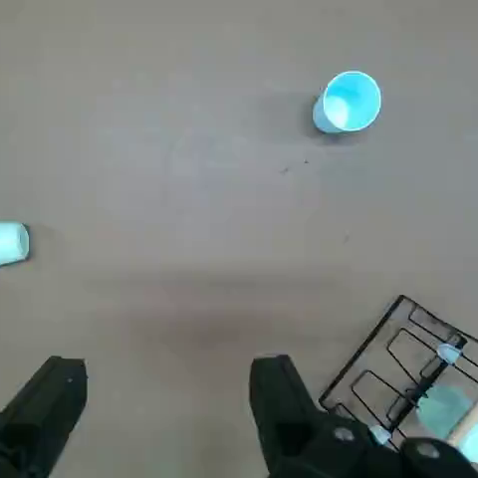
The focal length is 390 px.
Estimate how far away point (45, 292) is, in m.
0.61
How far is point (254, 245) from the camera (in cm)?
60.6
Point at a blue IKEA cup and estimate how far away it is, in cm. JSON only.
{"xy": [348, 107], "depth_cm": 56.1}
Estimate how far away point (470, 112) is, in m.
0.58
